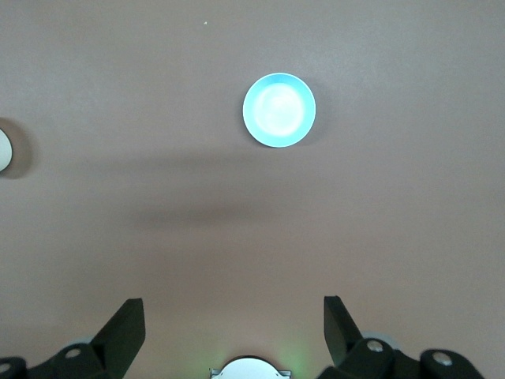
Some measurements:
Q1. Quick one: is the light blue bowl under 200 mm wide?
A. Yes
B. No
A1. A

